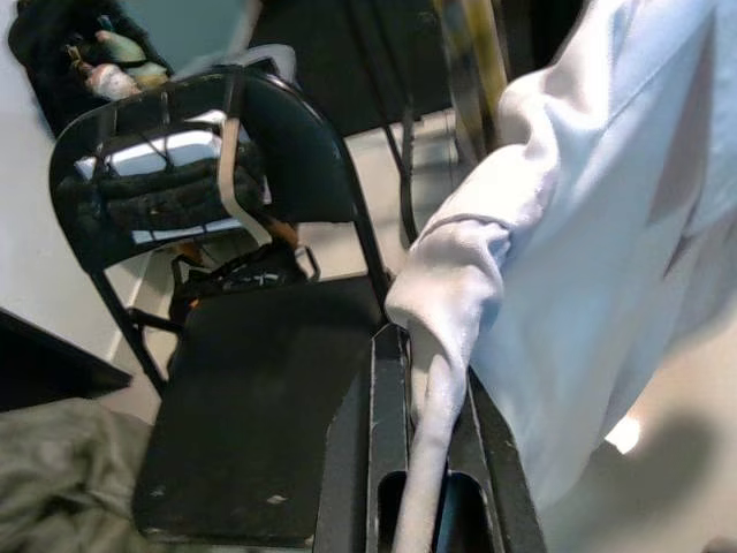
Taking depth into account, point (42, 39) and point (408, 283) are 111.4 cm apart.
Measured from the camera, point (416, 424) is 7.1 cm away.
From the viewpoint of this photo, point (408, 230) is 107.1 cm away.
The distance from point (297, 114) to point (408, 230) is 60.9 cm.
